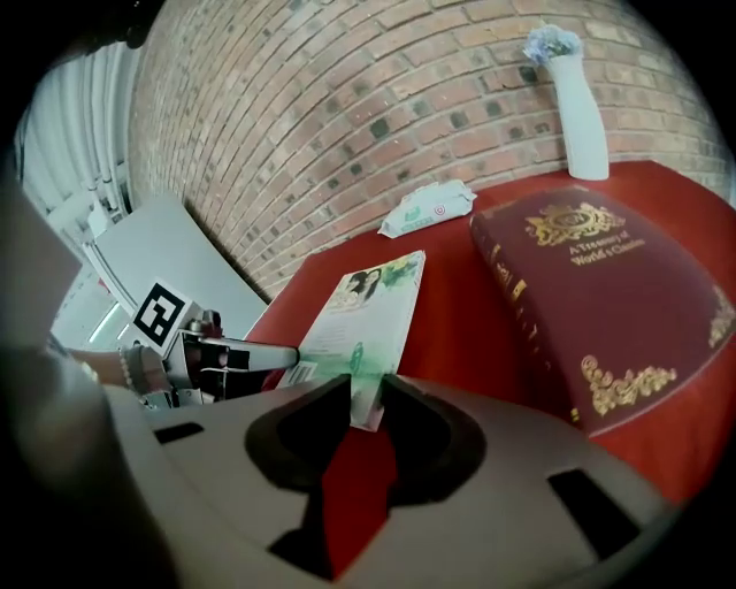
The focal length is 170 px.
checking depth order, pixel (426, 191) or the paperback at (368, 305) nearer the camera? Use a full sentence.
For pixel (426, 191) versus the paperback at (368, 305), closer to the camera is the paperback at (368, 305).

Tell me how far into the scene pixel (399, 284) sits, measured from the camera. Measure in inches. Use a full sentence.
The z-distance from the camera to pixel (399, 284) is 8.1 inches.

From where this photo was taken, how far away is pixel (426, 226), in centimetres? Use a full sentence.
Relative to the camera, pixel (426, 226) sits at a depth of 31.9 centimetres.

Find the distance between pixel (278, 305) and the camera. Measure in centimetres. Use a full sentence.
From the lens, pixel (278, 305) is about 44.1 centimetres away.

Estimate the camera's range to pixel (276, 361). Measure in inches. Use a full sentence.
The z-distance from the camera to pixel (276, 361) is 6.8 inches.

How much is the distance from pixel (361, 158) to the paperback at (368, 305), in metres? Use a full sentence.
Pixel (361, 158) and the paperback at (368, 305) sit about 0.402 metres from each other.

